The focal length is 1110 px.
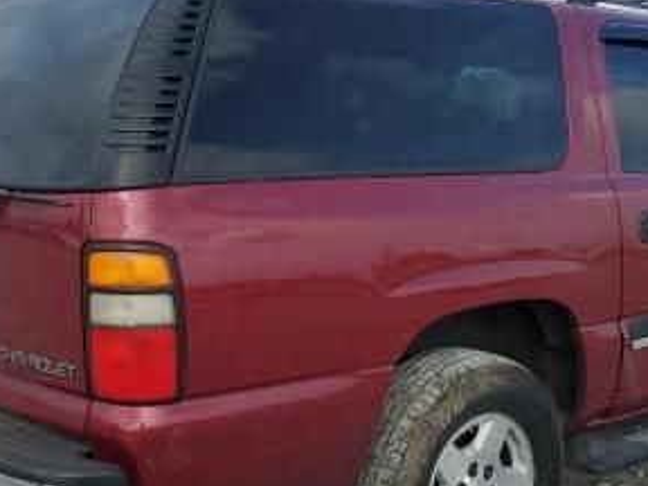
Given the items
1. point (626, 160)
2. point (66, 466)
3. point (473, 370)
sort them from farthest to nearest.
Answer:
point (626, 160) → point (473, 370) → point (66, 466)

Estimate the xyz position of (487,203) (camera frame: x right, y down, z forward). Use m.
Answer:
(0.45, -0.11, 3.05)

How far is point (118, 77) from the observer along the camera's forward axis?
2.66 metres

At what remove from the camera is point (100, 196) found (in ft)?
8.29

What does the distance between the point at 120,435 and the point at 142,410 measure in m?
0.07

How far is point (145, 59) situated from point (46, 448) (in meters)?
0.93

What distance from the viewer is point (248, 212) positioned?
259 centimetres

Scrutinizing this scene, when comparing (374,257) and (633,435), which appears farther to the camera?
(633,435)

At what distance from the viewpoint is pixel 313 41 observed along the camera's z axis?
2.85 meters

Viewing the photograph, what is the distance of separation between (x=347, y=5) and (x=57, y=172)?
0.88 meters

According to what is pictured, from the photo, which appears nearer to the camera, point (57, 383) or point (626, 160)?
point (57, 383)

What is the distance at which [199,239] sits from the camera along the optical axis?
251 cm

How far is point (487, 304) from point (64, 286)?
3.78 ft

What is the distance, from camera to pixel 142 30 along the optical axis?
106 inches

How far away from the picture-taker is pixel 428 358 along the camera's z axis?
3013mm

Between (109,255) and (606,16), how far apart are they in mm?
2016

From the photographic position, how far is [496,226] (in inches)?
120

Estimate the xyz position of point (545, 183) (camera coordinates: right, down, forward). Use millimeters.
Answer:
(657, -178, 3239)

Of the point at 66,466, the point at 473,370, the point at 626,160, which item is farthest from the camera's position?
the point at 626,160

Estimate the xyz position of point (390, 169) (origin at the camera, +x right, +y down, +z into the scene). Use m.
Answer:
(0.17, -0.19, 2.90)

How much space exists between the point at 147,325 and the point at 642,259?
5.56 ft

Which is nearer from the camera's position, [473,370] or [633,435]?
[473,370]

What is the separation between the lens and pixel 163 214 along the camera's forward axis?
2.49 m
